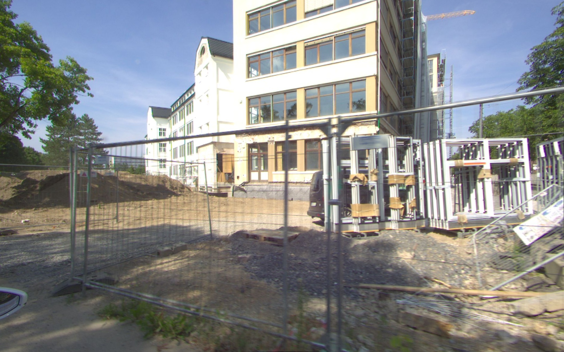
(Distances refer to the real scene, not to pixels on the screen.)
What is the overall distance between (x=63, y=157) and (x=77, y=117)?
12.2 m

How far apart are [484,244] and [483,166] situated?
2.35 metres

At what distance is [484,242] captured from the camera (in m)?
6.71

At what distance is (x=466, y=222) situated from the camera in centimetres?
746

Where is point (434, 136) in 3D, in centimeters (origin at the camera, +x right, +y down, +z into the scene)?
(3489, -983, 6621)

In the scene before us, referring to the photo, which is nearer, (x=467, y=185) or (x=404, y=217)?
(x=404, y=217)

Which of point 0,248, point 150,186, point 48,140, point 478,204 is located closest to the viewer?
point 0,248

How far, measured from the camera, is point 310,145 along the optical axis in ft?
86.0

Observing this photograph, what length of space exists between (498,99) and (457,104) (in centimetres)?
22

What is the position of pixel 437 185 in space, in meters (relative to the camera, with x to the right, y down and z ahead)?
(4.19, 0.11, 7.78)

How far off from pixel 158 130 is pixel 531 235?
81488 millimetres

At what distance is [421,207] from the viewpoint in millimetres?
7847

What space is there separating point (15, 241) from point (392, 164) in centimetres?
2934

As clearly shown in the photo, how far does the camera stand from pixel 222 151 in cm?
3920

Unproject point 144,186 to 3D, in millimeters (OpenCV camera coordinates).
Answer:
(-11864, 421, 24772)

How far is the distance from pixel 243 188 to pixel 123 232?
18172 millimetres

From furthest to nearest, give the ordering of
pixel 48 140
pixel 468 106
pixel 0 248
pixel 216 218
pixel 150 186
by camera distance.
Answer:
pixel 48 140, pixel 150 186, pixel 216 218, pixel 0 248, pixel 468 106

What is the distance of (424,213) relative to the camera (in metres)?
7.71

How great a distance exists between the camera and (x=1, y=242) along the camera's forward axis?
7.17m

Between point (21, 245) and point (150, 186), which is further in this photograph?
point (150, 186)

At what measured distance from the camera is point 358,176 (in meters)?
6.94

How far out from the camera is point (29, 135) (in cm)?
2039

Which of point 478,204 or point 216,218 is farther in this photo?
point 216,218
